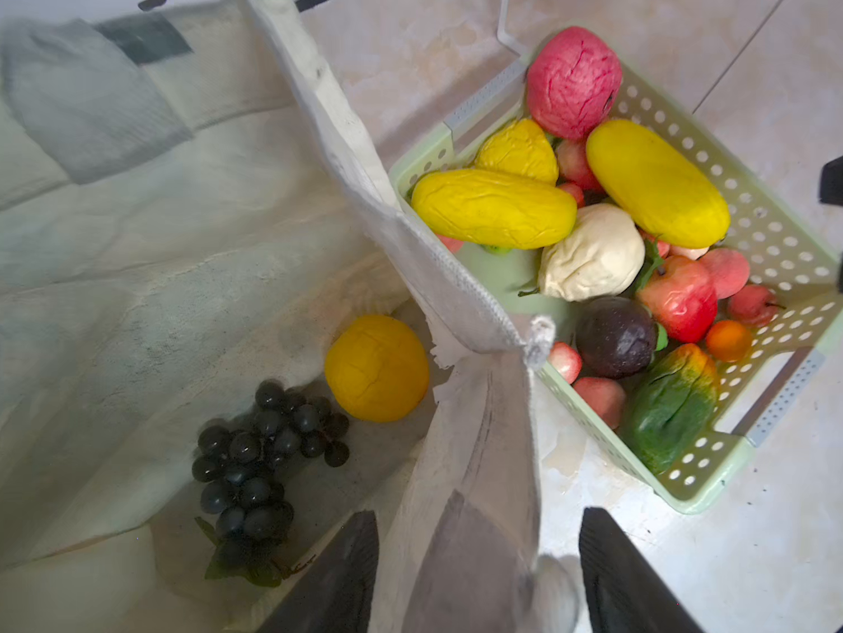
Input: Suppose a robot must pull the green basket seen at <792, 262>, not push it, so it lines up with the image centre. Which side of the green basket seen at <792, 262> should the gripper hold, left or right?
A. right
B. left
Output: B. left
Input: If the camera pans left, does the green basket seen at <792, 262> leave the frame earlier or later than whatever is at the centre right now?
A. later
B. earlier
Output: B. earlier
Input: If a tool sits on the left side of the yellow fruit seen at <374, 362> in the camera's view and pushes it sideways, will the yellow fruit seen at <374, 362> move away from the gripper?
A. no
B. yes
Output: A. no
